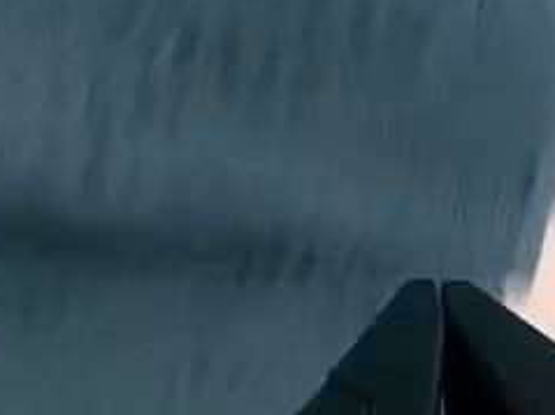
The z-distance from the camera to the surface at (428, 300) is 0.094 metres.
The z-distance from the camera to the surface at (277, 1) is 0.111 metres.
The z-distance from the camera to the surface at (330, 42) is 0.112 metres.
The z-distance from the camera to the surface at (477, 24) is 0.112 metres.
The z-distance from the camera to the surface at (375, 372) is 0.074 metres.
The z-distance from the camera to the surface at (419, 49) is 0.112 metres.
